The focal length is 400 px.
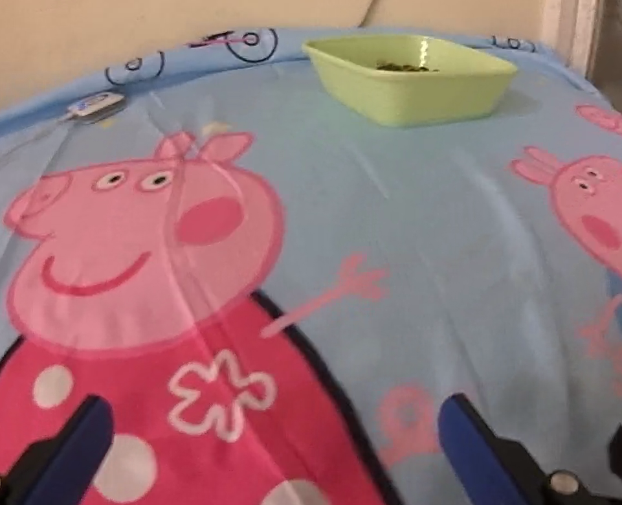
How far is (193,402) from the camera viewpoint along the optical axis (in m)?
0.146

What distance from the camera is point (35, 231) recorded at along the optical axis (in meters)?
0.239

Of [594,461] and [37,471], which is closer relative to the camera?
[37,471]

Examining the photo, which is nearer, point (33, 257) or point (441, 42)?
point (33, 257)

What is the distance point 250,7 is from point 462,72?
13.00 inches

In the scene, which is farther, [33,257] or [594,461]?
[33,257]

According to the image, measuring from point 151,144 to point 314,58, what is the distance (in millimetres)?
175

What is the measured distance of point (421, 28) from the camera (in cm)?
54.2

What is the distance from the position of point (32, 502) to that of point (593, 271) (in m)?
0.270

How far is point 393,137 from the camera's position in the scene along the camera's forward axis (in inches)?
12.10

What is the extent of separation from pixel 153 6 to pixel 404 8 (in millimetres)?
362

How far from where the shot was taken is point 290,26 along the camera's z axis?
1.645 feet

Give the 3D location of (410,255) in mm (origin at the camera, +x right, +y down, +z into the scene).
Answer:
(52, 1, 205)

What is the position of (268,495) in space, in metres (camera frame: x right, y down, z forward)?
(-0.013, 0.083, 0.119)

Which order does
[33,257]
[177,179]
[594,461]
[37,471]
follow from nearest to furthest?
[37,471], [594,461], [33,257], [177,179]

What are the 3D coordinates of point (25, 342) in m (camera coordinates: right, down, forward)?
(-0.149, 0.044, 0.166)

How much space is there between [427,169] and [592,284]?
0.136 meters

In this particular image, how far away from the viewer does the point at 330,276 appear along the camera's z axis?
0.640ft

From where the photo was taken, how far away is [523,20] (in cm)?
56.1

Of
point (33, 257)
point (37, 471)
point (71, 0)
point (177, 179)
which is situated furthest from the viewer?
point (71, 0)

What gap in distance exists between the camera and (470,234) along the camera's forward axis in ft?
0.714

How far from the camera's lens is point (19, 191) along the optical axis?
290 millimetres
